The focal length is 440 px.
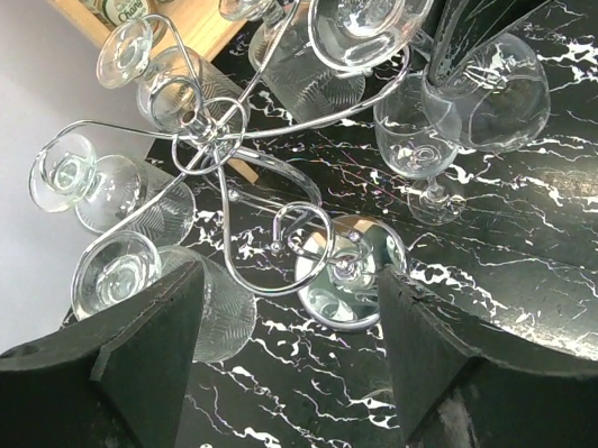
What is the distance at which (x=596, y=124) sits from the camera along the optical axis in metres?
0.498

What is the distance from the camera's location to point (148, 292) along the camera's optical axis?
11.1 cm

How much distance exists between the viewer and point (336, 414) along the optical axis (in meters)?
0.494

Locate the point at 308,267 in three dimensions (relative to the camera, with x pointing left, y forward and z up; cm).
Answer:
(-1.2, 55.4, -5.5)

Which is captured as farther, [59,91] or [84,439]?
[59,91]

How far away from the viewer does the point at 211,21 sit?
49.0 cm

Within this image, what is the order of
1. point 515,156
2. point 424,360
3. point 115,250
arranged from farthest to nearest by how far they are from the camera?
point 515,156 → point 115,250 → point 424,360

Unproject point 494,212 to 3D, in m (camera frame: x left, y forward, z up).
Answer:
(-0.225, 0.507, 0.013)

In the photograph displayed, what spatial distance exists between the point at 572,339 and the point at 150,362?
46.3cm

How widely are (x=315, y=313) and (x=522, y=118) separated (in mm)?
328

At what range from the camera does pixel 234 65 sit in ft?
2.511

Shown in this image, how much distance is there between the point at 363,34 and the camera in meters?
0.209

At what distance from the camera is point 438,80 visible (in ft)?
0.822

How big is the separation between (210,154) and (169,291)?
0.174 meters

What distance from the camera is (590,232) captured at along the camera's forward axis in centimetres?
46.1

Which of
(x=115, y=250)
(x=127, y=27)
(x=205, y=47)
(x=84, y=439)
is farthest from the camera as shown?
(x=205, y=47)

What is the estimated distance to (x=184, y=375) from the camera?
0.128m

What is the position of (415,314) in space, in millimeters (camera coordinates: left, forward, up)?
(-28, 105, -22)

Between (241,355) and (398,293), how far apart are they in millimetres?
478

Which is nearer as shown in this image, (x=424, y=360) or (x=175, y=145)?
(x=424, y=360)

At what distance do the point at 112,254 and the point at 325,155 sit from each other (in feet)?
1.390

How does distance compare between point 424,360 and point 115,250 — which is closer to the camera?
point 424,360

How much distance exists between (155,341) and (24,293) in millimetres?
662
